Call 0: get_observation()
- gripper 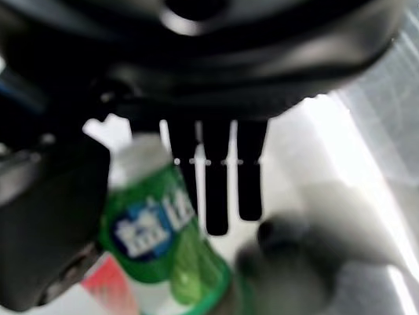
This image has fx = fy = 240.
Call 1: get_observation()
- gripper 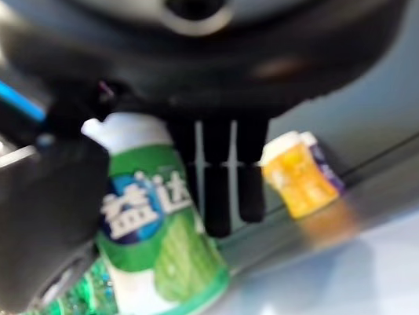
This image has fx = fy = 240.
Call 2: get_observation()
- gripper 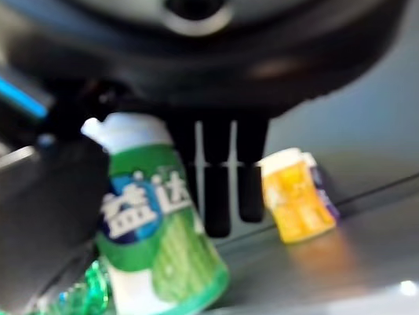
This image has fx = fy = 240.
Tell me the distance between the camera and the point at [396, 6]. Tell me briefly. Around 2.1 inches.
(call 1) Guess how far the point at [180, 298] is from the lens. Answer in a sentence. I'd say 2.8 inches.
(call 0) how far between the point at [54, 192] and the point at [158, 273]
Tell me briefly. Around 1.9 inches, point to point.
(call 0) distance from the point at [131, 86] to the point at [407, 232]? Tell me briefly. About 6.2 inches apart.
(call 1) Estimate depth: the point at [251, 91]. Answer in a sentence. It's roughly 2.6 inches from the lens.
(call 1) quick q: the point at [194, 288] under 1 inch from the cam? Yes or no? no
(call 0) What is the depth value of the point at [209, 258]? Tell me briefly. About 4.0 inches.
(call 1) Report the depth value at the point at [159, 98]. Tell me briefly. 2.6 inches from the camera.
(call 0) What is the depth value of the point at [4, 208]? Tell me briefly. Roughly 2.4 inches from the viewpoint.
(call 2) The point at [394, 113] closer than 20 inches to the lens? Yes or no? yes
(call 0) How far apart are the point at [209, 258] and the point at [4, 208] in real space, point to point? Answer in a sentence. The distance is about 2.9 inches.
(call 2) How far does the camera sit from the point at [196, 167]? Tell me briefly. 4.5 inches or so.
